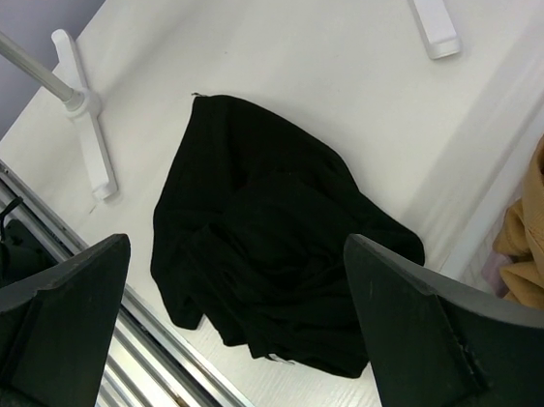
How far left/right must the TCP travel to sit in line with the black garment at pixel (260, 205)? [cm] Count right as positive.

2.3

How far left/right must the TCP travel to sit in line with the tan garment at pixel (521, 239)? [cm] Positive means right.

20.6

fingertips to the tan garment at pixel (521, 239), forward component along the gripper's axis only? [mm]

68

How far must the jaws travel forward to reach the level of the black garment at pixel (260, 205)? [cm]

15.6

